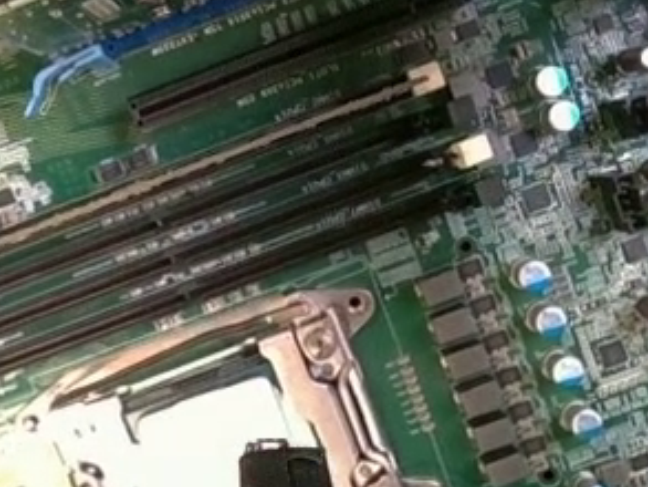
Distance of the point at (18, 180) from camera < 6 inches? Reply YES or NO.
NO

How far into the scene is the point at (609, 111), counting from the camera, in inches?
roughly 9.1 inches

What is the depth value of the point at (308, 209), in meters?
roughly 0.225 meters

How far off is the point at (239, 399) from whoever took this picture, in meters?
roughly 0.228 meters

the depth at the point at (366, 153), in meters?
roughly 0.227 meters

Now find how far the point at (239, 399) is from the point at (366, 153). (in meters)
roughly 0.072 meters

